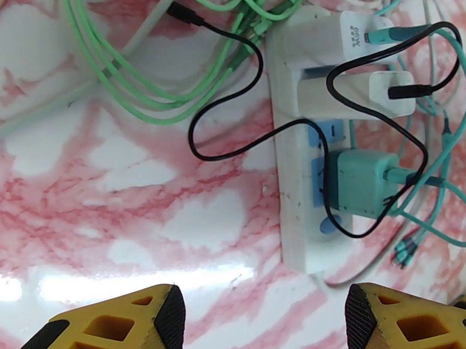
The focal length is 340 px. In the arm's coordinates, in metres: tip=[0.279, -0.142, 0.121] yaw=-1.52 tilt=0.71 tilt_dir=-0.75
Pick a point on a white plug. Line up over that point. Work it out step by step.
White plug: at (384, 94)
Going straight down, the gripper lands at: (140, 208)
Gap right in the picture ≈ 0.102 m
Gap up in the picture ≈ 0.066 m
Picture right, in the arm's axes = (cos(yaw), sin(yaw)) = (cos(-1.52), sin(-1.52)) = (0.051, -0.999)
Picture up, in the arm's axes = (-sin(yaw), cos(yaw)) = (0.999, 0.051)
Move = gap right × picture right + gap up × picture up = 0.102 × (0.051, -0.999) + 0.066 × (0.999, 0.051) = (0.071, -0.099) m
Target = tip + move = (0.279, -0.142) + (0.071, -0.099) = (0.350, -0.241) m
Distance to move = √(0.071² + (-0.099)²) = 0.122 m
Already lined up (within 0.02 m)? 0.122 ≥ 0.02, so no
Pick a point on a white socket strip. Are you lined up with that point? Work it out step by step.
White socket strip: at (293, 185)
Going straight down, the gripper lands at: (140, 208)
Gap right in the picture ≈ 0.097 m
Gap up in the picture ≈ 0.009 m
Picture right, in the arm's axes = (cos(yaw), sin(yaw)) = (cos(-1.52), sin(-1.52)) = (0.051, -0.999)
Picture up, in the arm's axes = (-sin(yaw), cos(yaw)) = (0.999, 0.051)
Move = gap right × picture right + gap up × picture up = 0.097 × (0.051, -0.999) + 0.009 × (0.999, 0.051) = (0.014, -0.096) m
Target = tip + move = (0.279, -0.142) + (0.014, -0.096) = (0.293, -0.238) m
Distance to move = √(0.014² + (-0.096)²) = 0.097 m
Lined up (within 0.02 m)? 0.097 ≥ 0.02, so no
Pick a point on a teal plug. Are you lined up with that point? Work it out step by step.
Teal plug: at (361, 182)
Going straight down, the gripper lands at: (140, 208)
Gap right in the picture ≈ 0.119 m
Gap up in the picture ≈ 0.014 m
Picture right, in the arm's axes = (cos(yaw), sin(yaw)) = (cos(-1.52), sin(-1.52)) = (0.051, -0.999)
Picture up, in the arm's axes = (-sin(yaw), cos(yaw)) = (0.999, 0.051)
Move = gap right × picture right + gap up × picture up = 0.119 × (0.051, -0.999) + 0.014 × (0.999, 0.051) = (0.020, -0.118) m
Target = tip + move = (0.279, -0.142) + (0.020, -0.118) = (0.299, -0.260) m
Distance to move = √(0.020² + (-0.118)²) = 0.120 m
Lined up (within 0.02 m)? 0.120 ≥ 0.02, so no
